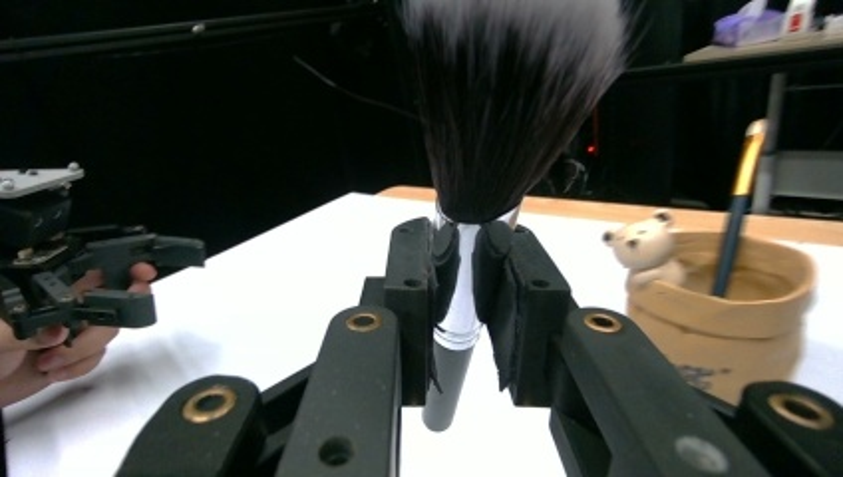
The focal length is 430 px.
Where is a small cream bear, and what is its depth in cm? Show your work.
Position in the image: (639, 243)
Endpoints: (635, 223), (658, 278)
Size in pixels = sqrt((658 - 635)^2 + (278 - 223)^2) = 60 px
Real size: about 2.8 cm
Distance = focal length * real size / size in pixels = 430 * 2.8 / 60 = 20.1 cm
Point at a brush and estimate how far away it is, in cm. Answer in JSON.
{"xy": [494, 126], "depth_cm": 7.0}
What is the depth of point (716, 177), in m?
1.542
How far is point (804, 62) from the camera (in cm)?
83.2
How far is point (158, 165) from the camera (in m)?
1.087
